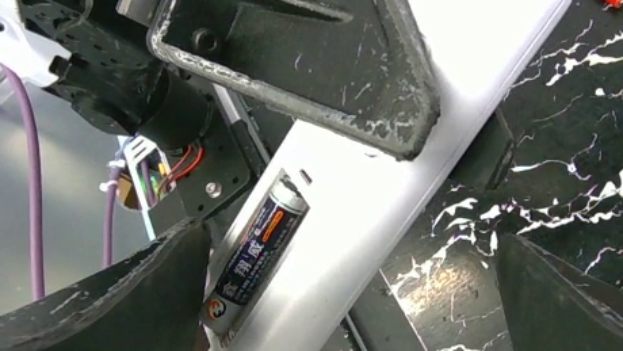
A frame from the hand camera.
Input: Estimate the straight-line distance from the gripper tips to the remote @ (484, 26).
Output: The remote @ (484, 26) sits 7.1 centimeters from the gripper's fingertips.
